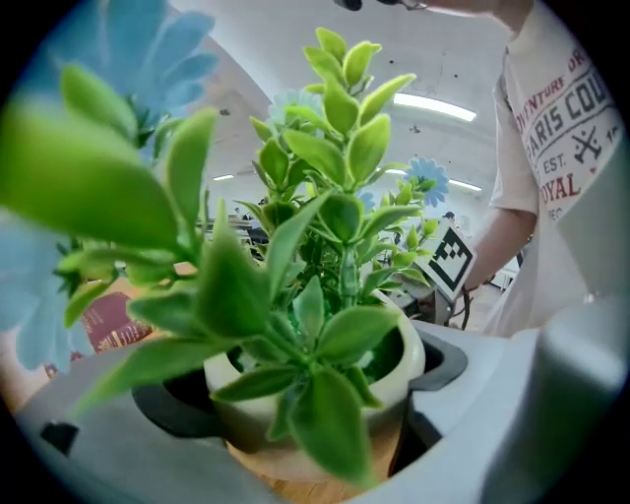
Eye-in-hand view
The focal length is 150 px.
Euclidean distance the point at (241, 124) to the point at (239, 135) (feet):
1.2
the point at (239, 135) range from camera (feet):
9.2
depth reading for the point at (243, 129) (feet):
8.6
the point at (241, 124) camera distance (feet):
8.1
